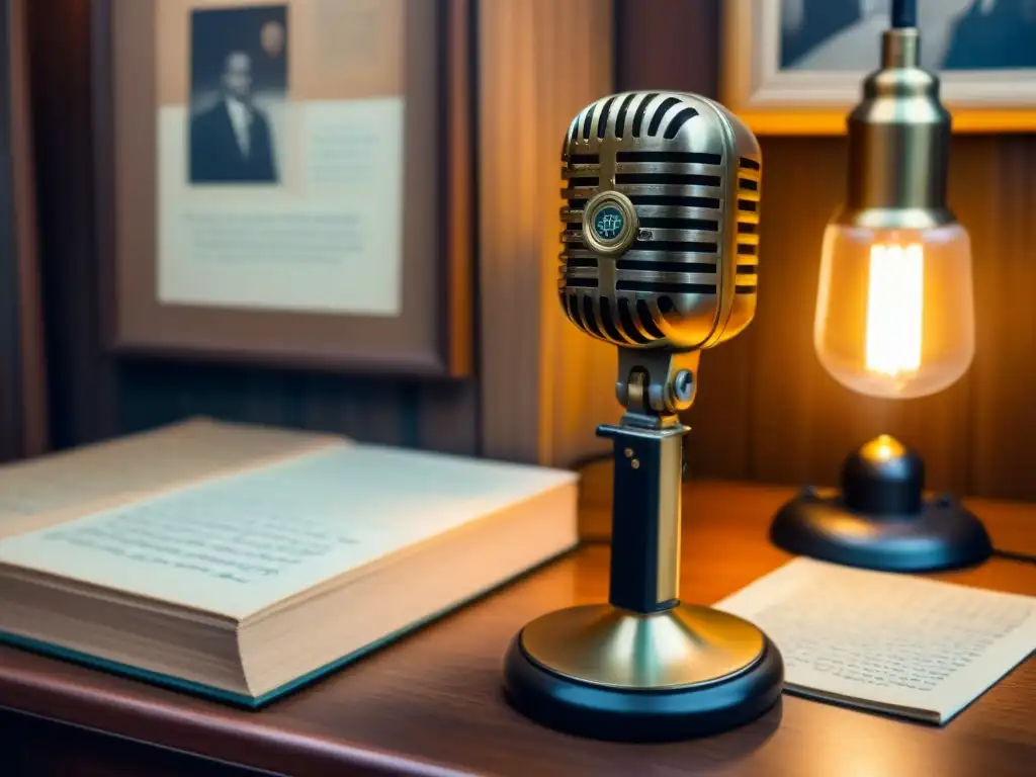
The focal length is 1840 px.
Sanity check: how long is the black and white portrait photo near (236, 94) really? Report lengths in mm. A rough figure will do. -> roughly 124 millimetres
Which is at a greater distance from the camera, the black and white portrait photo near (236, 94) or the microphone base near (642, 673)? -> the black and white portrait photo
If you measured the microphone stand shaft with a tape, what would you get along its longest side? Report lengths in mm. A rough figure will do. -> roughly 88 millimetres
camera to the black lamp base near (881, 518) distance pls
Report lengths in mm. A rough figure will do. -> roughly 1132 millimetres
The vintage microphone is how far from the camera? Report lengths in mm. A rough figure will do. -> roughly 835 millimetres
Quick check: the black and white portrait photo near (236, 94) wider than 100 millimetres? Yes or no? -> no
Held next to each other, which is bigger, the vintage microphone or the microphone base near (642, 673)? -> the vintage microphone
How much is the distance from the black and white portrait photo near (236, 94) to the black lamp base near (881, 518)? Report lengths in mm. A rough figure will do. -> roughly 533 millimetres
